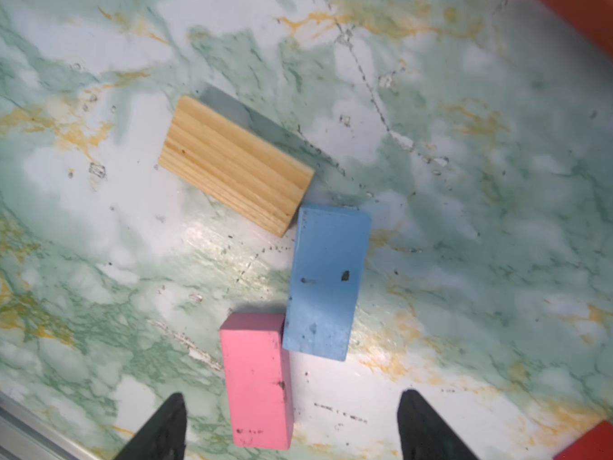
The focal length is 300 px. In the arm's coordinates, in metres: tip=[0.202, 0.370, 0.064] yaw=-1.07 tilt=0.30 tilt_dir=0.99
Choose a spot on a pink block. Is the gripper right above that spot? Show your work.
Pink block: at (257, 379)
Spot straight below the gripper: (299, 340)
Gap right in the image: about -0.019 m
Gap up in the image: about -0.020 m
Image right, in the arm's axes = (cos(yaw), sin(yaw)) = (cos(-1.07), sin(-1.07)) = (0.480, -0.877)
Image up, in the arm's axes = (-sin(yaw), cos(yaw)) = (0.877, 0.480)
Move = gap right * image right + gap up * image up = -0.019 * (0.480, -0.877) + (-0.020) * (0.877, 0.480) = (-0.027, 0.007) m
Goal = tip + move = (0.202, 0.370) + (-0.027, 0.007) = (0.175, 0.377) m
Length of the move = sqrt((-0.027)^2 + 0.007^2) = 0.028 m
Lined up (within 0.02 m)? 0.028 >= 0.02, so no
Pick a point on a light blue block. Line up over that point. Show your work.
Light blue block: at (326, 281)
Spot straight below the gripper: (299, 340)
Gap right in the image: about 0.011 m
Gap up in the image: about 0.027 m
Image right, in the arm's axes = (cos(yaw), sin(yaw)) = (cos(-1.07), sin(-1.07)) = (0.480, -0.877)
Image up, in the arm's axes = (-sin(yaw), cos(yaw)) = (0.877, 0.480)
Move = gap right * image right + gap up * image up = 0.011 * (0.480, -0.877) + 0.027 * (0.877, 0.480) = (0.029, 0.003) m
Goal = tip + move = (0.202, 0.370) + (0.029, 0.003) = (0.231, 0.373) m
Length of the move = sqrt(0.029^2 + 0.003^2) = 0.029 m
Lined up before moving (within 0.02 m)? 0.029 >= 0.02, so no
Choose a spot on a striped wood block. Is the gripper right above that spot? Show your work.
Striped wood block: at (232, 163)
Spot straight below the gripper: (299, 340)
Gap right in the image: about -0.027 m
Gap up in the image: about 0.071 m
Image right, in the arm's axes = (cos(yaw), sin(yaw)) = (cos(-1.07), sin(-1.07)) = (0.480, -0.877)
Image up, in the arm's axes = (-sin(yaw), cos(yaw)) = (0.877, 0.480)
Move = gap right * image right + gap up * image up = -0.027 * (0.480, -0.877) + 0.071 * (0.877, 0.480) = (0.049, 0.058) m
Goal = tip + move = (0.202, 0.370) + (0.049, 0.058) = (0.251, 0.428) m
Length of the move = sqrt(0.049^2 + 0.058^2) = 0.076 m
Lined up (within 0.02 m)? 0.076 >= 0.02, so no
